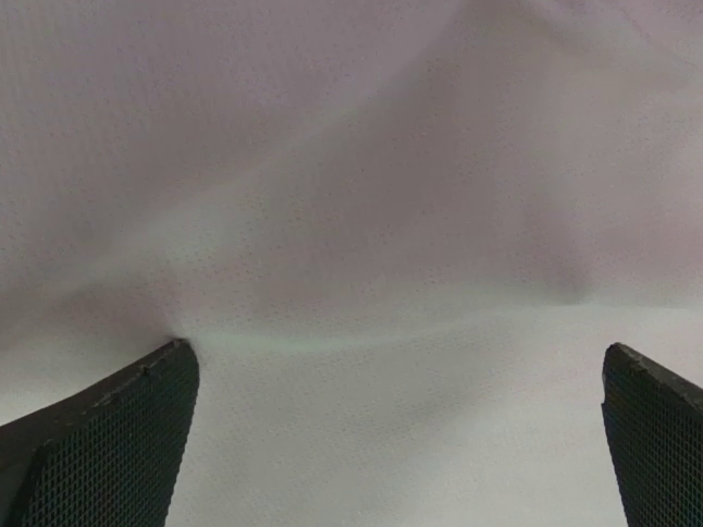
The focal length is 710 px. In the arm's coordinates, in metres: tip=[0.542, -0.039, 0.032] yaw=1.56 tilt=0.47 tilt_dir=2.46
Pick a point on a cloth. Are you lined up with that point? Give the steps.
Cloth: pixel (398, 125)
Going straight down, the gripper lands at: (380, 316)
Error right in the image ≈ 0.003 m
Error up in the image ≈ 0.046 m
Image right, in the arm's axes = (cos(yaw), sin(yaw)) = (cos(1.56), sin(1.56)) = (0.011, 1.000)
Image up, in the arm's axes = (-sin(yaw), cos(yaw)) = (-1.000, 0.011)
Move = error right * image right + error up * image up = 0.003 * (0.011, 1.000) + 0.046 * (-1.000, 0.011) = (-0.046, 0.004) m
Goal = tip + move = (0.542, -0.039) + (-0.046, 0.004) = (0.496, -0.035) m
Distance to move = sqrt((-0.046)^2 + 0.004^2) = 0.046 m
Lined up (within 0.02 m)? 0.046 >= 0.02, so no
